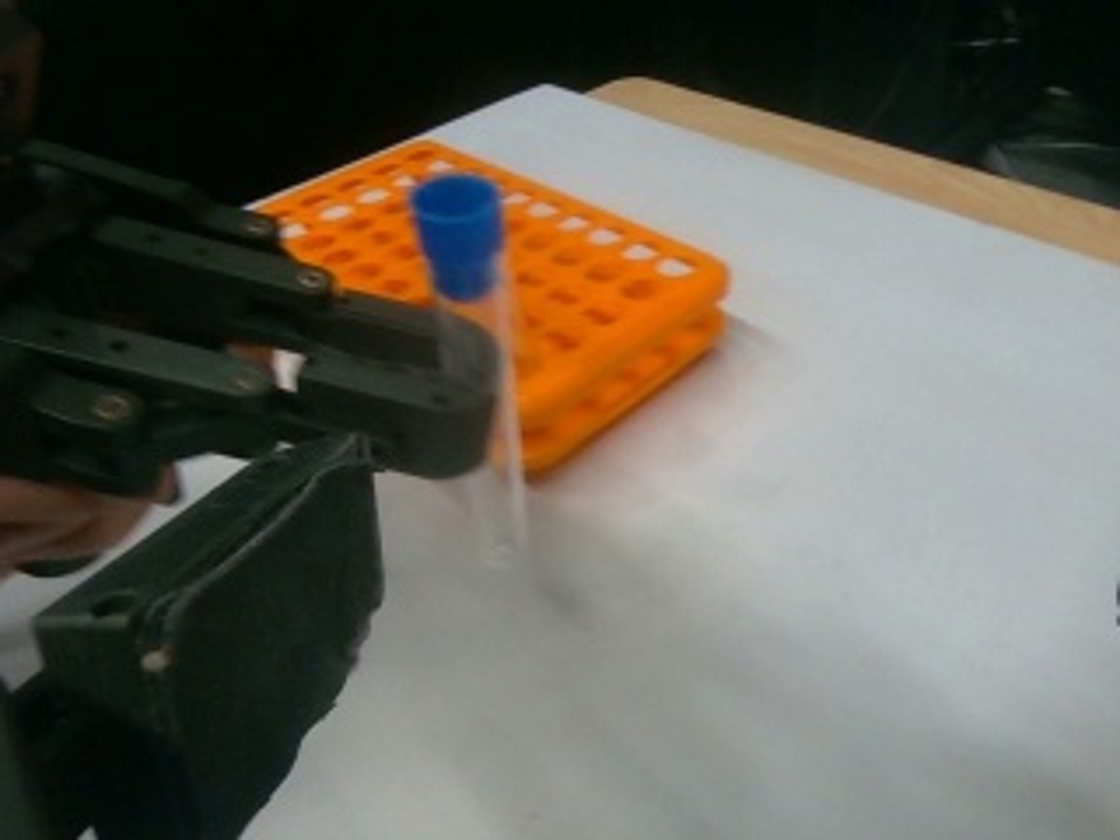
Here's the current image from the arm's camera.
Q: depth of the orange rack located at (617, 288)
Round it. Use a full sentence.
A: In this image, the depth of the orange rack located at (617, 288) is roughly 32 cm.
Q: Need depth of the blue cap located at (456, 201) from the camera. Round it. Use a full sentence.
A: The blue cap located at (456, 201) appears at a camera distance of 14 cm.
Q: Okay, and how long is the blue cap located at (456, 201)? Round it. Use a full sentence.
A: The estimate for the length of the blue cap located at (456, 201) is 2 cm.
